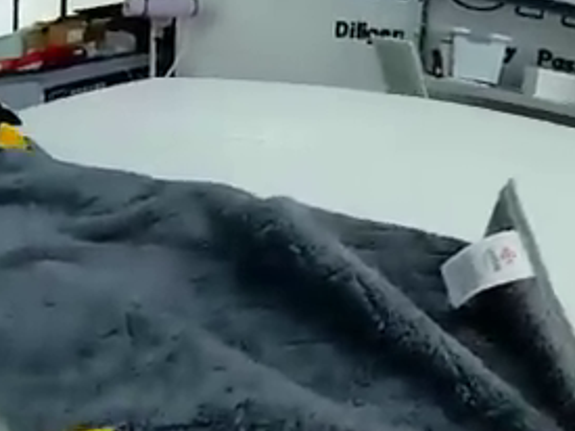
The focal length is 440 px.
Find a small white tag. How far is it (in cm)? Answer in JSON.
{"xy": [490, 262], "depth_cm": 21.6}
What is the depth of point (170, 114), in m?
0.715
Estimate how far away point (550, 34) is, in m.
2.285
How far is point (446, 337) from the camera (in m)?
0.202
